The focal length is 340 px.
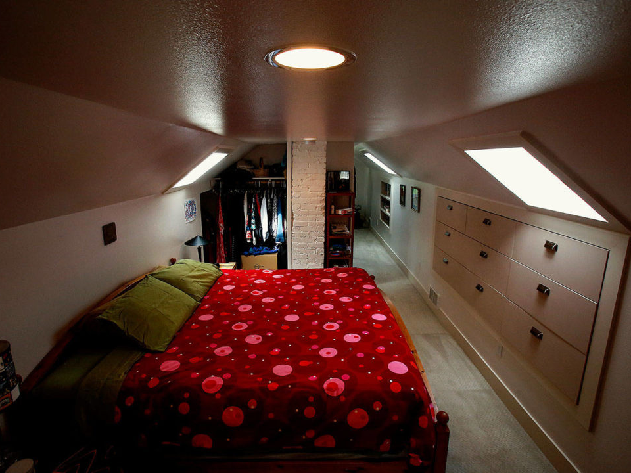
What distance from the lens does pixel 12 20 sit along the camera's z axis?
0.55m

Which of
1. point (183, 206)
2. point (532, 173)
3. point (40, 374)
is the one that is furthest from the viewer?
point (183, 206)

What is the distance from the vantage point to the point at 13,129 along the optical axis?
1.17 meters

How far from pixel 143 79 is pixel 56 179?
109 cm

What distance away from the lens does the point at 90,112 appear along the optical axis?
4.59ft

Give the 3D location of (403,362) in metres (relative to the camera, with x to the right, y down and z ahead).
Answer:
(0.57, 0.81, 2.21)

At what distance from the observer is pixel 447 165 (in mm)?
3324

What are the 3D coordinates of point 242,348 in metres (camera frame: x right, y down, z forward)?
(-0.51, 0.78, 2.37)

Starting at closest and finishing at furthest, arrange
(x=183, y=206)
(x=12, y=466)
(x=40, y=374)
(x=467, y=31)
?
(x=467, y=31) → (x=12, y=466) → (x=40, y=374) → (x=183, y=206)

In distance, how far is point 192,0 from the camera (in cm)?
51

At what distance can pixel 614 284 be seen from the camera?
6.15ft

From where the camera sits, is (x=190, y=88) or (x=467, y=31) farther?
(x=190, y=88)

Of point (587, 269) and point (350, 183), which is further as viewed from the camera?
point (350, 183)

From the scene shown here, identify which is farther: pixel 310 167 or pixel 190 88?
pixel 310 167

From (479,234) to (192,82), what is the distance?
2.98 meters

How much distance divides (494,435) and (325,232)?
3.06 m

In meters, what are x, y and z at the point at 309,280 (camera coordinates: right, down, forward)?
(-0.07, 0.46, 3.54)

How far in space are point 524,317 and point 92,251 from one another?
10.7ft

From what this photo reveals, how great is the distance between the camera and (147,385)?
2.00 metres

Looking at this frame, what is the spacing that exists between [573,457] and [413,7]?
2.79 meters

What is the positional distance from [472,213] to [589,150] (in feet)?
6.28

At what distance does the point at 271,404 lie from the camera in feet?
6.34

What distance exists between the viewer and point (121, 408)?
193 cm
